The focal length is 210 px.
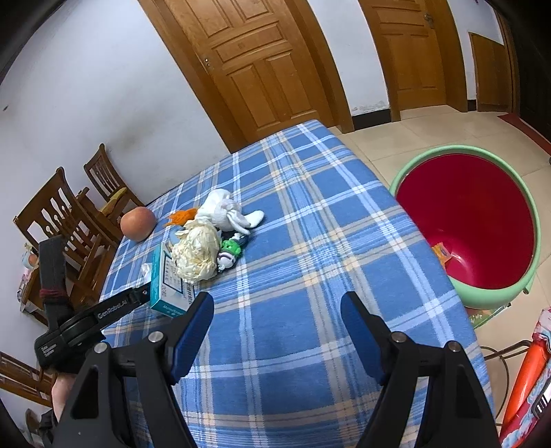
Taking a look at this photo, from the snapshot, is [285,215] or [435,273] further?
[285,215]

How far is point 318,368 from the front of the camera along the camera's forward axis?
0.133 m

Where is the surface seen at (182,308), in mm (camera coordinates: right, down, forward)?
(-95, 69, 191)

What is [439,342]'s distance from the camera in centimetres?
10.4

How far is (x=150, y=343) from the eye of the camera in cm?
6.5

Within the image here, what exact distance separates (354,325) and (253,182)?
0.912 ft

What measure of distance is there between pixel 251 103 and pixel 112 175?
1.373 metres

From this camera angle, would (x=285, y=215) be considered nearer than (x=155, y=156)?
Yes

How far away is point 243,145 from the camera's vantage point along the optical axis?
161.7cm

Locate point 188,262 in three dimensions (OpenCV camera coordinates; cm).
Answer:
(-9.0, 2.4, 20.5)

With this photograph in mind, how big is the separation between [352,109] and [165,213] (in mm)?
1523

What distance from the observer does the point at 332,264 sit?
0.604 ft

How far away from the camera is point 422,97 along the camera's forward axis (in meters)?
1.276

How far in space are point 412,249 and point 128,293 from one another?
25.3 centimetres

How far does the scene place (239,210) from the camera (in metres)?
0.263

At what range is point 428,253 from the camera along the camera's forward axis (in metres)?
0.148

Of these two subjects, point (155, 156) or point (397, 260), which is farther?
point (155, 156)

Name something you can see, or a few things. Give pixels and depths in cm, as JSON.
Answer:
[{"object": "small green toy", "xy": [230, 250], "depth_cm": 22.5}]
